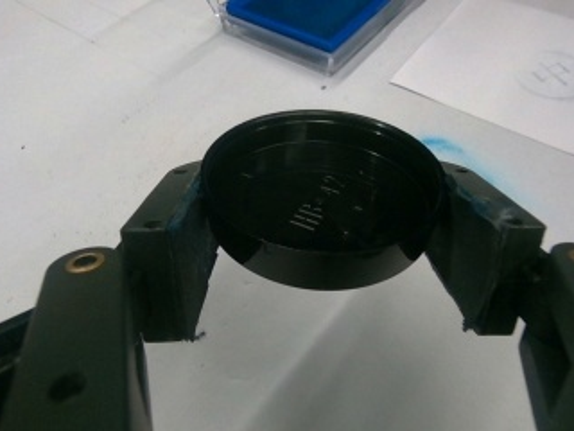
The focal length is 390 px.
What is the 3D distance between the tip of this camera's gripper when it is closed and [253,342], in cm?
6.6

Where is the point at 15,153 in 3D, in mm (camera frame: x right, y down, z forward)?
(-146, -33, 212)

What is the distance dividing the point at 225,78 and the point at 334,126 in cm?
14.9

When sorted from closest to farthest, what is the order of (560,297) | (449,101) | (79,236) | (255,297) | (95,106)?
(560,297) < (255,297) < (79,236) < (449,101) < (95,106)

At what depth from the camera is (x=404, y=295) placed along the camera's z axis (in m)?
0.148

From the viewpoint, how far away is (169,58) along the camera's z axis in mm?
246

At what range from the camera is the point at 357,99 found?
0.209 metres

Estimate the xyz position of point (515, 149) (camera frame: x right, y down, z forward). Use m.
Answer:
(0.108, -0.031, 0.180)

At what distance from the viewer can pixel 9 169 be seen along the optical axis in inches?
8.11

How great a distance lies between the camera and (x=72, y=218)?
184 mm

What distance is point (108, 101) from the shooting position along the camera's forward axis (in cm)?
22.9

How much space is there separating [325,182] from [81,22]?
27.2 cm

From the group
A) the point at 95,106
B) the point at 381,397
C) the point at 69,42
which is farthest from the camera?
the point at 69,42

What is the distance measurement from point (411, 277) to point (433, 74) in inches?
4.88

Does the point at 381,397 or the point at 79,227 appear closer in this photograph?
the point at 381,397

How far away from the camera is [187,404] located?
0.441 feet

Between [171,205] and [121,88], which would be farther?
[121,88]

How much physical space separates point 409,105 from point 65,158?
0.183m

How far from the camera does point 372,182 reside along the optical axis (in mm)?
99

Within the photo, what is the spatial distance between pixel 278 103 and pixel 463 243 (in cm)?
15.4

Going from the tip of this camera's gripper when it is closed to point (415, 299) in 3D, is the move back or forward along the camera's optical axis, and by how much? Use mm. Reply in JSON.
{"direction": "forward", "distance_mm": 39}

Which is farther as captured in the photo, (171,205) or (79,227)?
(79,227)

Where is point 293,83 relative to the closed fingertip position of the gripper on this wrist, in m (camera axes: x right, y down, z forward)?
(-0.004, -0.070, 0.114)

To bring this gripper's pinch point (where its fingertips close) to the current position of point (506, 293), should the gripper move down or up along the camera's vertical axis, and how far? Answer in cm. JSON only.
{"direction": "down", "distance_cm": 1.9}

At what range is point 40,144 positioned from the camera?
214 mm

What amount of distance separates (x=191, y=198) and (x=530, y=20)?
0.252 meters

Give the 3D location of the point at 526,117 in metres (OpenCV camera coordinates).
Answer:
(0.119, -0.049, 0.190)
